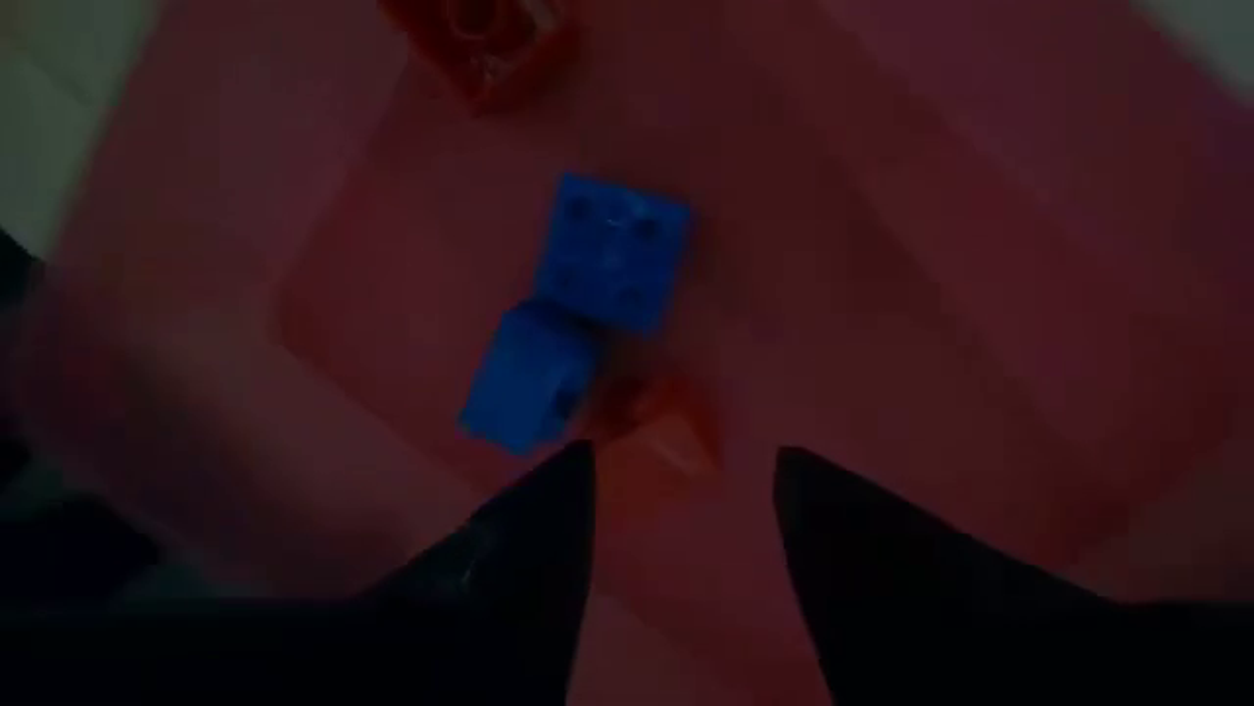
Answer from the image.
Tell me how wide the small blue block at (x=616, y=228) is. Answer in a sentence.
=> The small blue block at (x=616, y=228) has a width of 3.2 cm.
